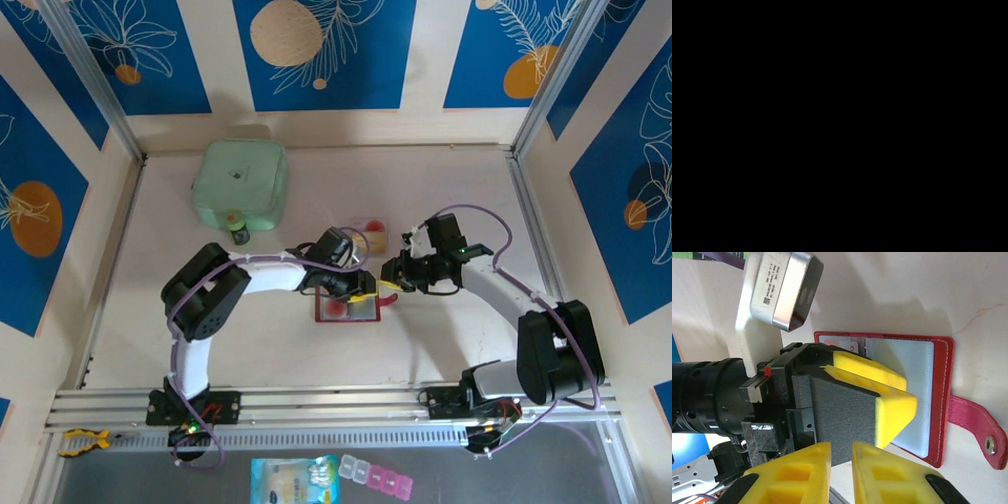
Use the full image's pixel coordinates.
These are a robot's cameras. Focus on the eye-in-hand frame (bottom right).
can u tell if the holder seen at x=942, y=384 is left or right of gripper
a) right
b) left
Answer:
a) right
From where this photo was taken, how far away is the holder seen at x=942, y=384?
a) 14.0 cm
b) 20.5 cm
Answer:
a) 14.0 cm
